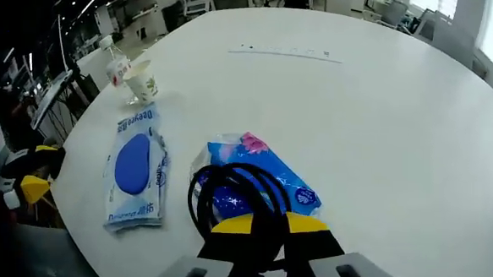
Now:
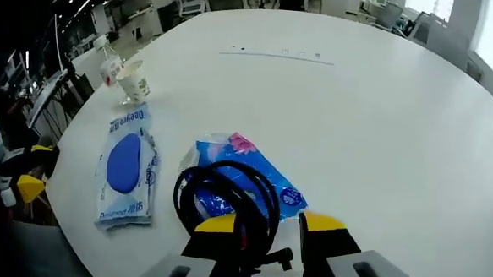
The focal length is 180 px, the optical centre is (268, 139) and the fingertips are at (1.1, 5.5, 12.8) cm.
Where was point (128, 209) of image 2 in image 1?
[138, 211]
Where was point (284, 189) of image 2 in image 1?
[298, 188]
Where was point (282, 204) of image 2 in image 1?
[295, 204]
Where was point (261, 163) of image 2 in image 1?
[274, 162]
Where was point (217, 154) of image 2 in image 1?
[229, 155]
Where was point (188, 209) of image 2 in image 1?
[203, 211]
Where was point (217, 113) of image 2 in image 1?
[227, 113]
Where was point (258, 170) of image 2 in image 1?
[269, 171]
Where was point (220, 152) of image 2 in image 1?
[232, 153]
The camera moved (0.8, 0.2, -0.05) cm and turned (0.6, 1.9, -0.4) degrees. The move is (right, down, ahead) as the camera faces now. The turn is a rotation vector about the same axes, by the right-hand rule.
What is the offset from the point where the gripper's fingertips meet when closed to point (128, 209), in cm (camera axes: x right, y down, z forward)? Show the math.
In image 1: (138, 211)
Lens distortion: too large to triangulate
Depth by eye ≈ 16.6 cm
Right of the camera ≈ -18.3 cm
Down from the camera ≈ 9.2 cm
Offset = (right, down, depth) - fingertips = (-18.3, 9.2, 16.6) - (1.1, 5.5, 12.8) = (-19.4, 3.7, 3.8) cm
Between the fingers? no
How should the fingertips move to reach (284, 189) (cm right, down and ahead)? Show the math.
In image 1: (298, 188)
Lens distortion: small
Without the rotation = (298, 188) rotated by (-0.6, -1.9, 0.4) degrees = (292, 190)
Shift in x = 292 - 284 = 8 px, too small to triangulate
Depth by eye ≈ 18.3 cm
Right of the camera ≈ 1.6 cm
Down from the camera ≈ 5.3 cm
Offset = (right, down, depth) - fingertips = (1.6, 5.3, 18.3) - (1.1, 5.5, 12.8) = (0.5, -0.2, 5.5) cm
Between the fingers? no
